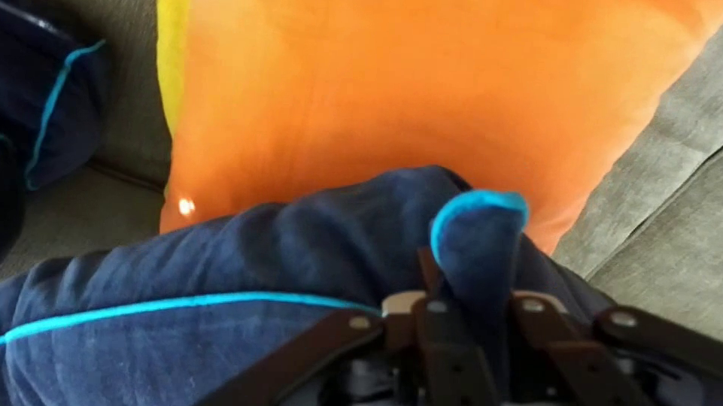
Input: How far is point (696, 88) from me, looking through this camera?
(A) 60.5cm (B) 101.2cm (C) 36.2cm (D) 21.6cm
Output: A
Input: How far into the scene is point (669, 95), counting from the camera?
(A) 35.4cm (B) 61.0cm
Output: B
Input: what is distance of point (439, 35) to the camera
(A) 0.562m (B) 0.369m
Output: B
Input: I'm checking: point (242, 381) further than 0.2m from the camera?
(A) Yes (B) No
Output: B
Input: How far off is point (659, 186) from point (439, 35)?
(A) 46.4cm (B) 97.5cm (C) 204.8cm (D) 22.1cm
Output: A
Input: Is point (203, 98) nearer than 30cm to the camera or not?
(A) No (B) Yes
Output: A
